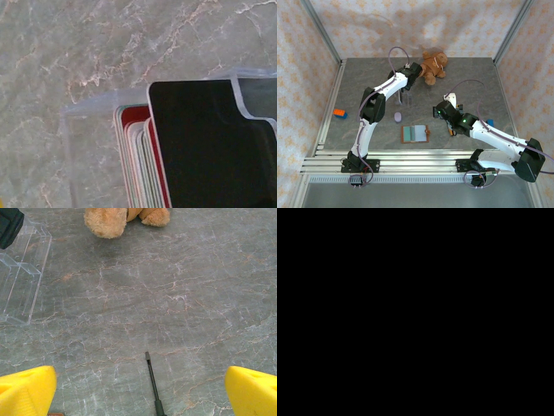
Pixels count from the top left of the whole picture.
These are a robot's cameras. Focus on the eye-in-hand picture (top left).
[INFO] pixel (33, 47) depth (from camera) (inches): 11
[INFO] pixel (222, 7) depth (inches): 7
[INFO] farther from viewpoint pixel (21, 124) vs pixel (118, 25): pixel (21, 124)
[INFO] pixel (39, 95) camera distance (inches): 11
[INFO] pixel (118, 25) to pixel (21, 124) dist (inches): 6
[INFO] viewer distance to pixel (93, 87) (inches): 9
[INFO] pixel (116, 80) observed depth (inches): 9
[INFO] pixel (93, 87) distance from pixel (33, 47) (inches): 3
